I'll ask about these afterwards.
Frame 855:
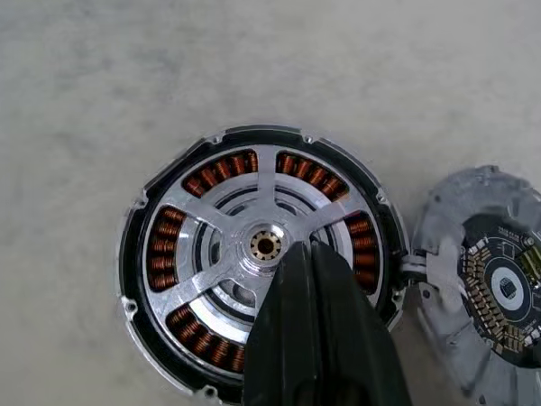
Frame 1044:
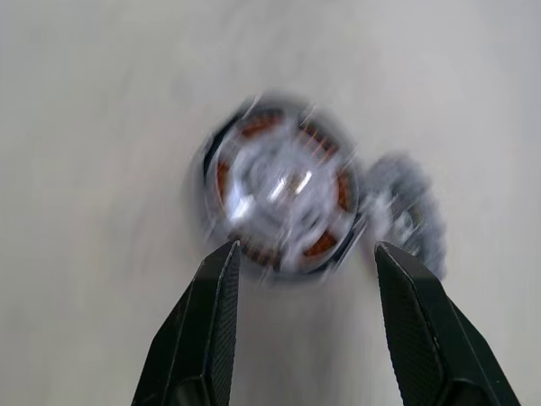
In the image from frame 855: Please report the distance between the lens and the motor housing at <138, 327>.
0.097 metres
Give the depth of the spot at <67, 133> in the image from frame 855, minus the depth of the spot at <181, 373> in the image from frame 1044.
0.084 metres
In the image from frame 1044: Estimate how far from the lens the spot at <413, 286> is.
0.078 metres
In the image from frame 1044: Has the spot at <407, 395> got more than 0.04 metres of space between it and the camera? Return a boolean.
True
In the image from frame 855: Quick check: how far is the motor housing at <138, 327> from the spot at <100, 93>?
0.109 metres
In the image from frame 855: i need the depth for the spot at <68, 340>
0.114 metres
